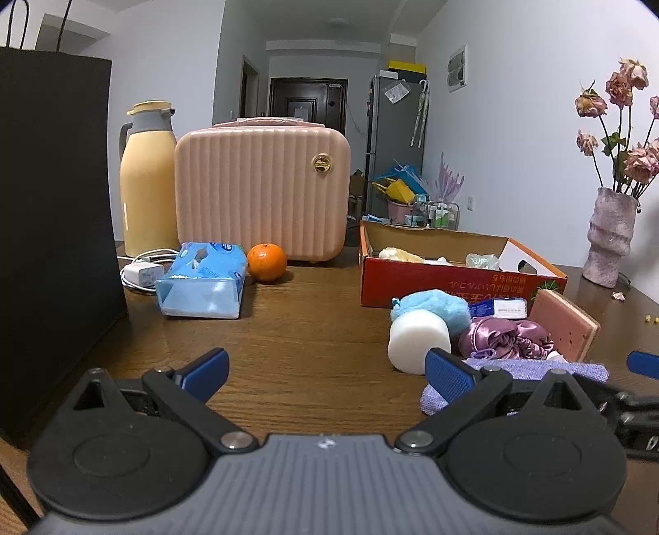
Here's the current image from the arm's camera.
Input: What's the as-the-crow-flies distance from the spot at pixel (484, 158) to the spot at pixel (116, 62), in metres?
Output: 3.35
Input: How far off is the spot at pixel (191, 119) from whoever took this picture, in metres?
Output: 2.25
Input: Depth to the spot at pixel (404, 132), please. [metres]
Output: 2.73
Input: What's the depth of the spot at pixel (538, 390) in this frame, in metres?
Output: 0.07
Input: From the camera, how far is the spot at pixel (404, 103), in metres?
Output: 2.61
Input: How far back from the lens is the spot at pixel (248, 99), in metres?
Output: 3.44
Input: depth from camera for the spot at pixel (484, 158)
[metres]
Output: 1.60
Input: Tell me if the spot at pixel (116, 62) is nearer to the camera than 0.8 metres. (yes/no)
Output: No.
